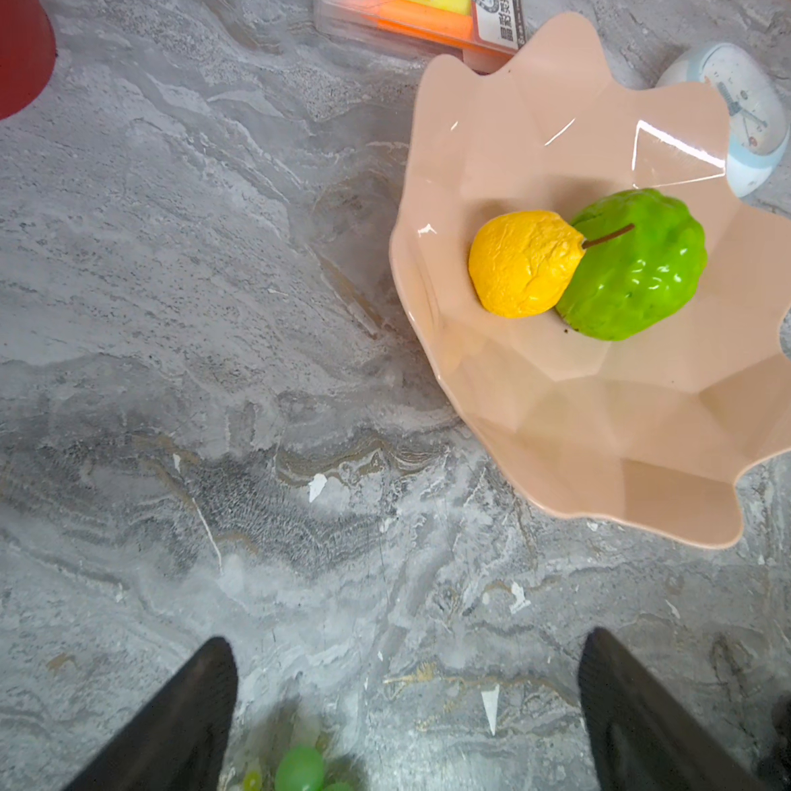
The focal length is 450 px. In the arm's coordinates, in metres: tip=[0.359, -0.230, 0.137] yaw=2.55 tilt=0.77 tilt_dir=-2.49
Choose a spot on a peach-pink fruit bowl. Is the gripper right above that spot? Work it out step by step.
Peach-pink fruit bowl: at (612, 438)
Where the gripper would land: (322, 588)
Gap right in the image ≈ 0.154 m
Gap up in the image ≈ 0.069 m
Image right, in the arm's axes = (cos(yaw), sin(yaw)) = (cos(2.55), sin(2.55)) = (-0.830, 0.558)
Image up, in the arm's axes = (-sin(yaw), cos(yaw)) = (-0.558, -0.830)
Move = gap right · image right + gap up · image up = 0.154 · (-0.830, 0.558) + 0.069 · (-0.558, -0.830) = (-0.166, 0.029) m
New position = tip + move = (0.359, -0.230) + (-0.166, 0.029) = (0.193, -0.201) m
Length of the move = √((-0.166)² + 0.029²) = 0.169 m
Lined up (within 0.02 m)? 0.169 ≥ 0.02, so no
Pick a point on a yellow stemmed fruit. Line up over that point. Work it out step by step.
Yellow stemmed fruit: at (522, 263)
Where the gripper would land: (322, 588)
Gap right in the image ≈ 0.081 m
Gap up in the image ≈ 0.139 m
Image right, in the arm's axes = (cos(yaw), sin(yaw)) = (cos(2.55), sin(2.55)) = (-0.830, 0.558)
Image up, in the arm's axes = (-sin(yaw), cos(yaw)) = (-0.558, -0.830)
Move = gap right · image right + gap up · image up = 0.081 · (-0.830, 0.558) + 0.139 · (-0.558, -0.830) = (-0.145, -0.070) m
New position = tip + move = (0.359, -0.230) + (-0.145, -0.070) = (0.214, -0.300) m
Length of the move = √((-0.145)² + (-0.070)²) = 0.161 m
Already lined up (within 0.02 m)? 0.161 ≥ 0.02, so no
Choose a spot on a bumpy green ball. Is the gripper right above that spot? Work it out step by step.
Bumpy green ball: at (637, 263)
Where the gripper would land: (322, 588)
Gap right in the image ≈ 0.137 m
Gap up in the image ≈ 0.140 m
Image right, in the arm's axes = (cos(yaw), sin(yaw)) = (cos(2.55), sin(2.55)) = (-0.830, 0.558)
Image up, in the arm's axes = (-sin(yaw), cos(yaw)) = (-0.558, -0.830)
Move = gap right · image right + gap up · image up = 0.137 · (-0.830, 0.558) + 0.140 · (-0.558, -0.830) = (-0.192, -0.040) m
New position = tip + move = (0.359, -0.230) + (-0.192, -0.040) = (0.167, -0.270) m
Length of the move = √((-0.192)² + (-0.040)²) = 0.196 m
Lined up (within 0.02 m)? 0.196 ≥ 0.02, so no
